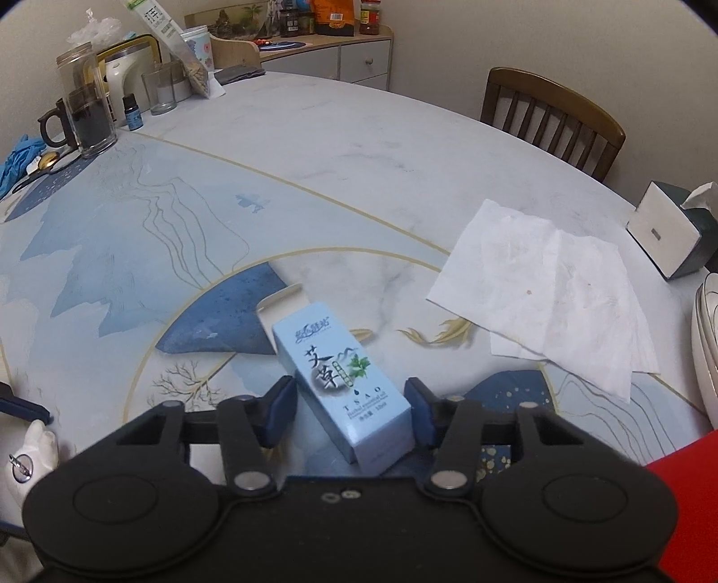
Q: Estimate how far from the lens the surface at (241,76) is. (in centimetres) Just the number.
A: 51.7
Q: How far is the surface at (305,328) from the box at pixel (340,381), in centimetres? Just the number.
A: 3.2
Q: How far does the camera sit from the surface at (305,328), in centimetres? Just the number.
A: 14.9
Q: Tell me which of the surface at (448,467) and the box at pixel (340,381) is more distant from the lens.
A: box at pixel (340,381)
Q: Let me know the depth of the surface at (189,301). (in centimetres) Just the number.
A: 20.2
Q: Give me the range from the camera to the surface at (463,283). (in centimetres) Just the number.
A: 22.1
